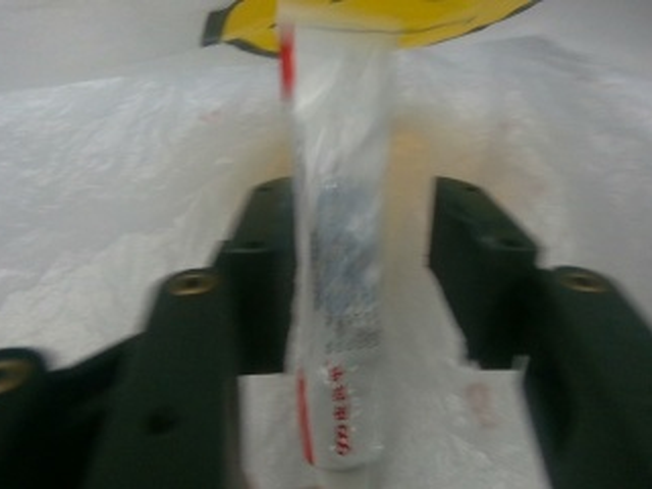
Prompt: Would you say the spot at (316, 216) sits under 7.5 inches away from the camera?
Response: yes

Prompt: Could you estimate how far the spot at (585, 276) is from the camera, in inches? Just the number.
Response: 2.9

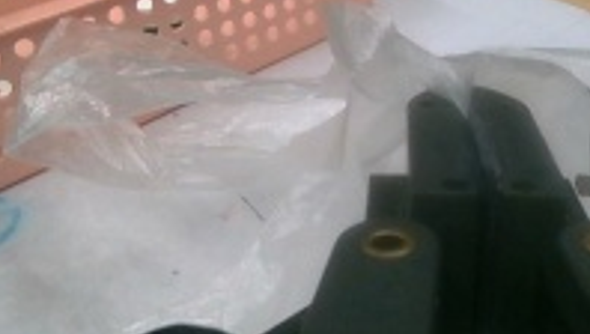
Prompt: Would you say the spot at (49, 240) sits under 20 inches away from the camera?
Response: yes

Prompt: Could you estimate how far the spot at (37, 25) is from the camera, in inches? Just the number.
Response: 12.4

